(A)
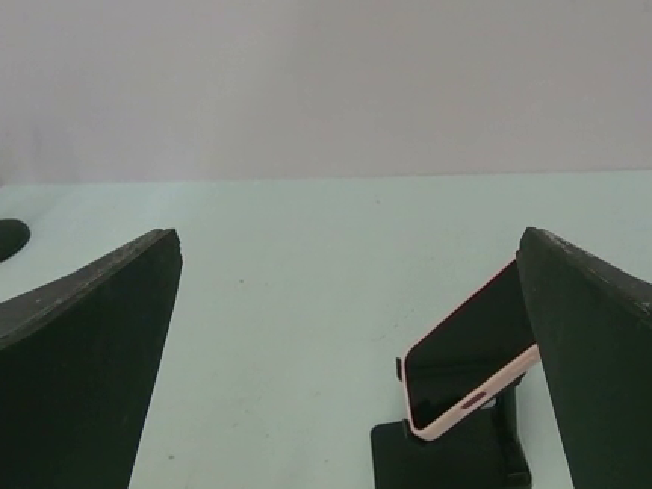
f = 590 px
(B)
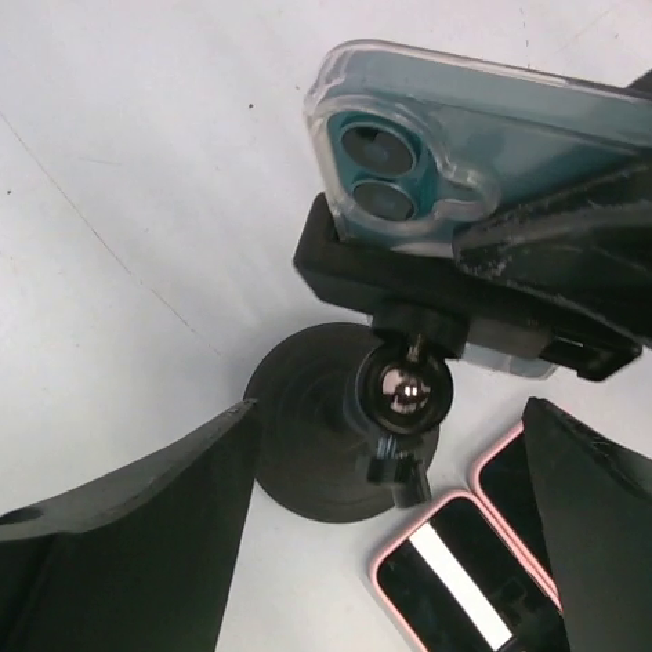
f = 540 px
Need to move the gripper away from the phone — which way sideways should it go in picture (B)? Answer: left
